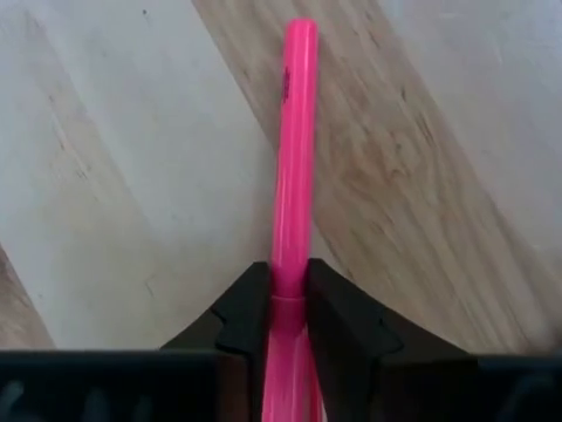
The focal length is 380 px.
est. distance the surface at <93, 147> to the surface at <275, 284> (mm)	66
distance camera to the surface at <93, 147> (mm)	108
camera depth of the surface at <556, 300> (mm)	110
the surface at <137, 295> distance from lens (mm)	110
